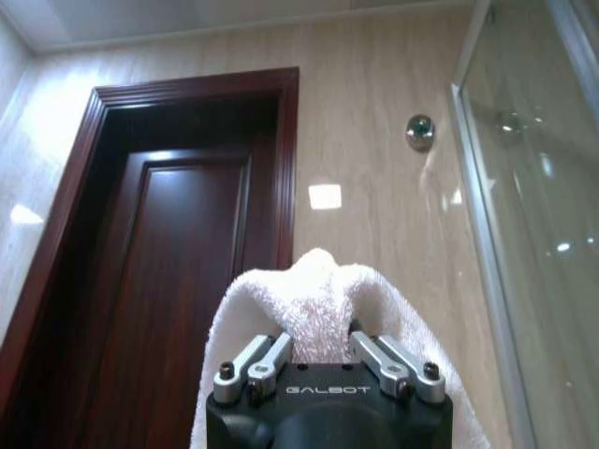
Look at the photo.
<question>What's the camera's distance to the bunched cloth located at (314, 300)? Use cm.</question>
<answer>18.3 centimetres.</answer>
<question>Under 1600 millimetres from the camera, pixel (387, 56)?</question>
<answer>Yep.</answer>
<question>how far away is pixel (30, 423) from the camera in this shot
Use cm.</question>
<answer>85.2 centimetres.</answer>
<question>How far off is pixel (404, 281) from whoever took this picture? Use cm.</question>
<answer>81.7 centimetres.</answer>
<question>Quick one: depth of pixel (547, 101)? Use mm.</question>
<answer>613 millimetres.</answer>
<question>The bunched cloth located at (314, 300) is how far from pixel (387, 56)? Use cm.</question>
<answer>112.1 centimetres.</answer>
